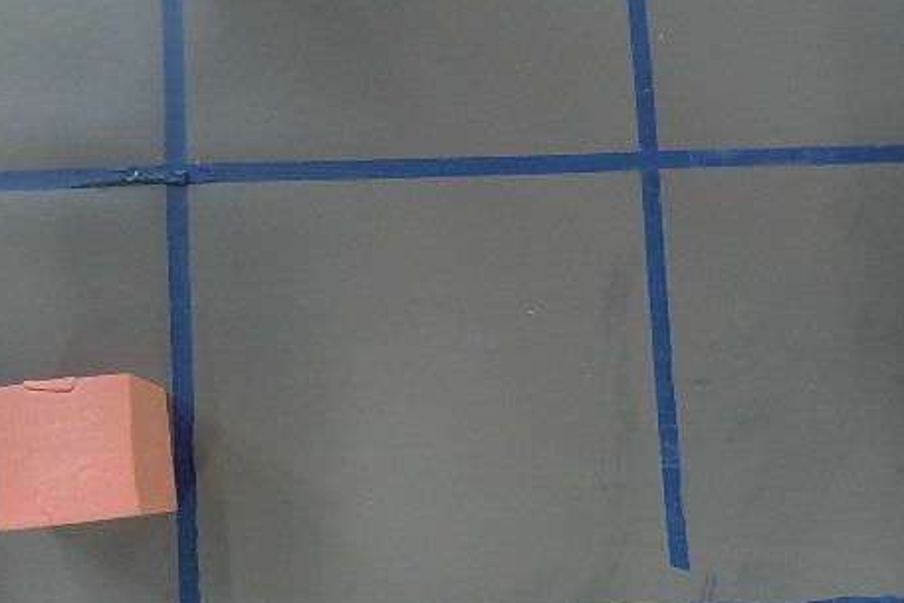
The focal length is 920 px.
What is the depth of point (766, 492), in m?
0.480
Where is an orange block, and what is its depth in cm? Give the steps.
Position in the image: (78, 445)
Endpoints: (72, 377), (85, 519)
Size in pixels = √((85 - 72)² + (519 - 377)²) = 143 px
Real size ≈ 6.0 cm
Depth = focal length × real size / size in pixels = 920 × 6.0 / 143 = 38.6 cm
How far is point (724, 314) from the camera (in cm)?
48.3
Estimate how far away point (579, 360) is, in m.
0.473
